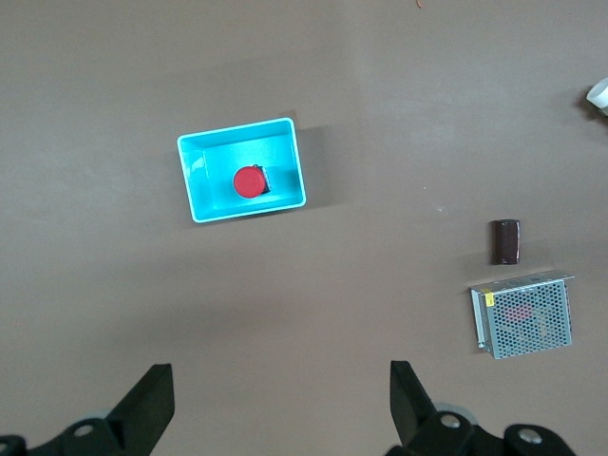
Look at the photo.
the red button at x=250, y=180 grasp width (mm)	39
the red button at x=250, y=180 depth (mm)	445
